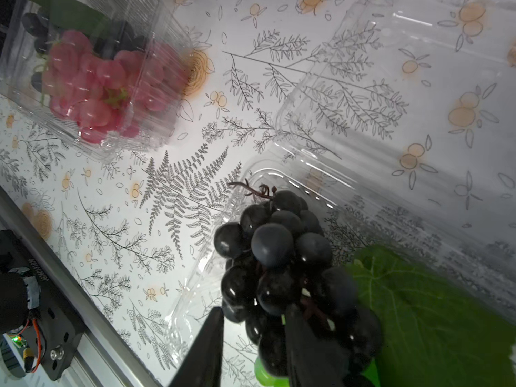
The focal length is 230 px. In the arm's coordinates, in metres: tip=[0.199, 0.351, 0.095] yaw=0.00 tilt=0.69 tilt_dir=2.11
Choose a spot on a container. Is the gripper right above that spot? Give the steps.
Container: at (93, 70)
Where the gripper would land: (296, 273)
Gap right in the image ≈ -0.132 m
Gap up in the image ≈ 0.138 m
Image right, in the arm's axes = (cos(yaw), sin(yaw)) = (cos(0.00), sin(0.00)) = (1.000, 0.000)
Image up, in the arm's axes = (-sin(yaw), cos(yaw)) = (0.000, 1.000)
Move = gap right × image right + gap up × image up = -0.132 × (1.000, 0.000) + 0.138 × (0.000, 1.000) = (-0.132, 0.138) m
Goal = tip + move = (0.199, 0.351) + (-0.132, 0.138) = (0.067, 0.489) m
Length of the move = √((-0.132)² + 0.138²) = 0.191 m
Lined up (within 0.02 m)? 0.191 ≥ 0.02, so no
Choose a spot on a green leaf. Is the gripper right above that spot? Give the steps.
Green leaf: at (70, 14)
Where the gripper would land: (296, 273)
Gap right in the image ≈ -0.175 m
Gap up in the image ≈ 0.198 m
Image right, in the arm's axes = (cos(yaw), sin(yaw)) = (cos(0.00), sin(0.00)) = (1.000, 0.000)
Image up, in the arm's axes = (-sin(yaw), cos(yaw)) = (0.000, 1.000)
Move = gap right × image right + gap up × image up = -0.175 × (1.000, 0.000) + 0.198 × (0.000, 1.000) = (-0.175, 0.198) m
Goal = tip + move = (0.199, 0.351) + (-0.175, 0.198) = (0.024, 0.549) m
Length of the move = √((-0.175)² + 0.198²) = 0.264 m
Lined up (within 0.02 m)? 0.264 ≥ 0.02, so no
